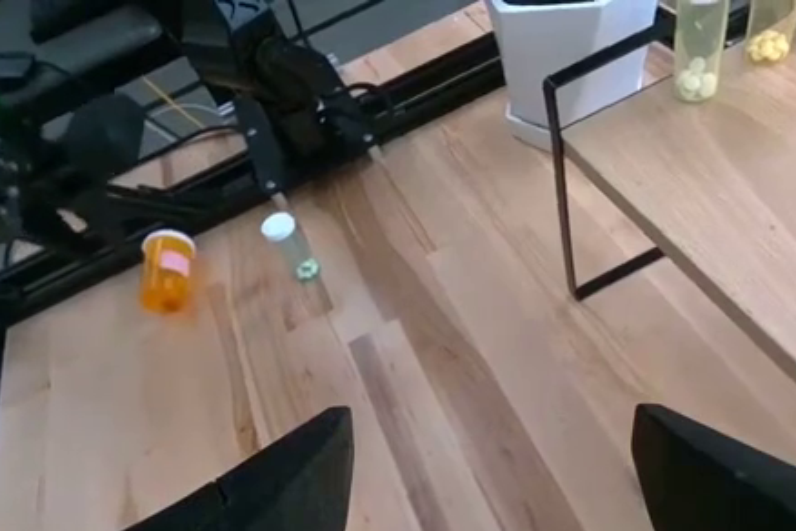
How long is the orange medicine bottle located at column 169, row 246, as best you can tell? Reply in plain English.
Best guess, 75 mm.

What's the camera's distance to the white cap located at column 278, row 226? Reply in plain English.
Maybe 475 mm.

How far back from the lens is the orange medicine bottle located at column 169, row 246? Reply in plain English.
The camera is 522 mm from the orange medicine bottle located at column 169, row 246.

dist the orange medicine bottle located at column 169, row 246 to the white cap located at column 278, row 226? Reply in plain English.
About 121 mm apart.

